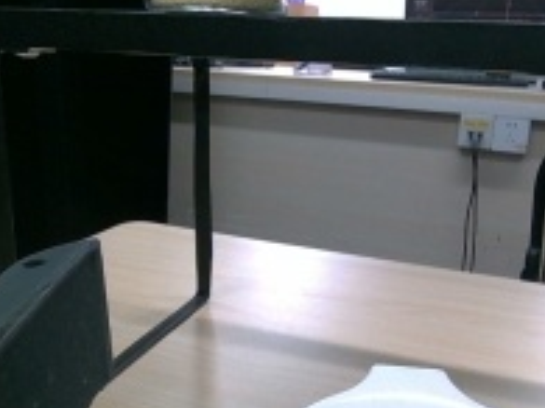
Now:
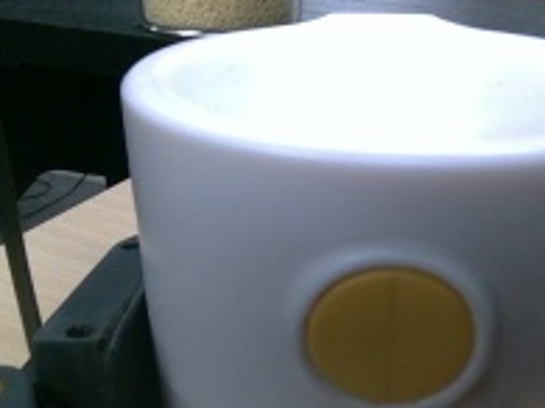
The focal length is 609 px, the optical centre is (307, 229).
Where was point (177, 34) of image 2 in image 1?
[184, 11]
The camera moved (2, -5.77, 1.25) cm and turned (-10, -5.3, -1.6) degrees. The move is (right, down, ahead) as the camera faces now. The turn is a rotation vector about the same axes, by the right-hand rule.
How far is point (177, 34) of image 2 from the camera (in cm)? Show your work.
Same point in image 1: (184, 11)
Lens distortion: small
Corrected for the turn = (184, 11) rotated by (10, 5.3, 1.6) degrees = (242, -117)
Parallax in y = -117 − 34 = -151 px
Pixels from centre = -117 − 229 = -346 px
Depth = (focal length × move down − pixels from centre × move ahead) / parallax = (609 × (-5.77) − (-346) × 1.25) / (-151) = (-3513.93 − (-432.5)) / (-151) = -3081.43 / (-151) = 20.4 cm
